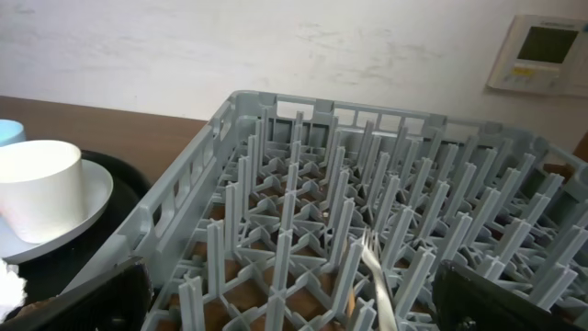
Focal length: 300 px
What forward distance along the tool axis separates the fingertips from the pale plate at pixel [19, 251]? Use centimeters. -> ~14.3 cm
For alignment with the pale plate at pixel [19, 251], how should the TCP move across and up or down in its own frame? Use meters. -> left 0.254 m / down 0.117 m
